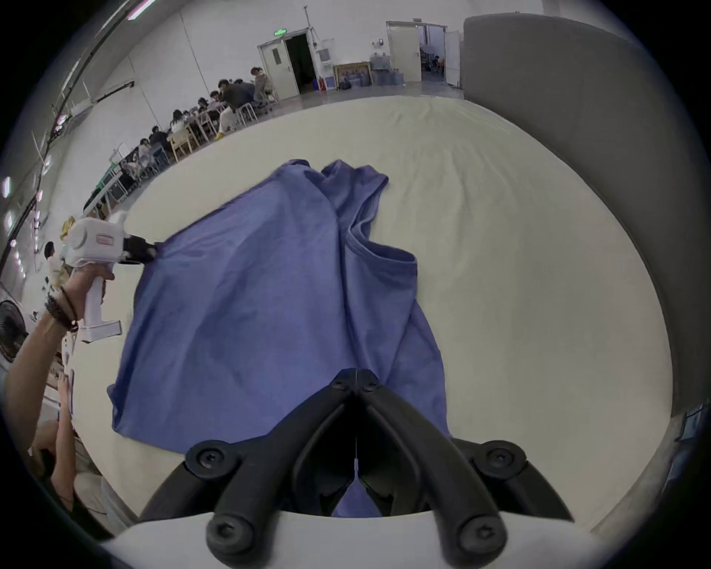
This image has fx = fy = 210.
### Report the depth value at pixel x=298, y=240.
23.9 centimeters.

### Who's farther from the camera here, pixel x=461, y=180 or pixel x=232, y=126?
Pixel x=232, y=126.

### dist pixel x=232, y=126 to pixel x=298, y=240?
496.1 centimeters.

